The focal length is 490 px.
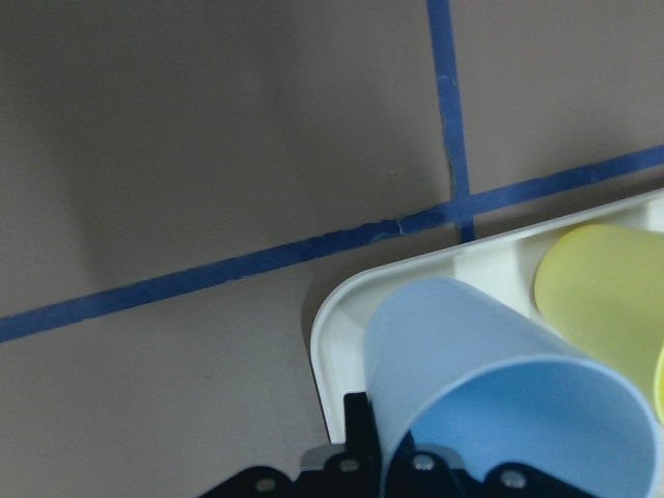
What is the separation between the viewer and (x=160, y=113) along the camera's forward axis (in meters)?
0.186

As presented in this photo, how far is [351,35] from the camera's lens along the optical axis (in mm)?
194

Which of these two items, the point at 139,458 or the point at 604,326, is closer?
the point at 604,326

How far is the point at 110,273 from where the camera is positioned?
0.654ft

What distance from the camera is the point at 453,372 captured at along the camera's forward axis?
0.131m

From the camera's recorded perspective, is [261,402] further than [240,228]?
Yes

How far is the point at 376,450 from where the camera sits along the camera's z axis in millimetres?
122

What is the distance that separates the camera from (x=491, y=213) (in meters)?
0.235

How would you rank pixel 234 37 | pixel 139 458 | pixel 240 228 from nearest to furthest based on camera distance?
pixel 234 37
pixel 240 228
pixel 139 458

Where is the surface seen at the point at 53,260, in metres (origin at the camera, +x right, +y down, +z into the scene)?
(-0.114, 0.005, 0.192)

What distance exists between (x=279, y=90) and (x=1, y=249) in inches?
4.89

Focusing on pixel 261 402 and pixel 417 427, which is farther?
pixel 261 402

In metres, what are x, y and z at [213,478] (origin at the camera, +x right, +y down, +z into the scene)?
(-0.063, 0.114, 0.238)

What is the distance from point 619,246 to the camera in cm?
21.0

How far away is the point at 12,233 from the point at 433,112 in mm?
177

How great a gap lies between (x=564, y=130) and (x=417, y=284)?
0.348 feet

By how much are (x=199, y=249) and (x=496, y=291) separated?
144 mm

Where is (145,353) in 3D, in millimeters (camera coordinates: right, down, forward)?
(-85, 46, 212)

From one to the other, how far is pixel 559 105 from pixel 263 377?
0.620 feet

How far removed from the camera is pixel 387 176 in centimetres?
21.6

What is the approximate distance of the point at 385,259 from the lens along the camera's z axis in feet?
0.745

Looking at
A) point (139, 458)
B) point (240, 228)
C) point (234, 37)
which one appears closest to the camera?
point (234, 37)

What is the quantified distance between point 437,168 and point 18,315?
0.615ft
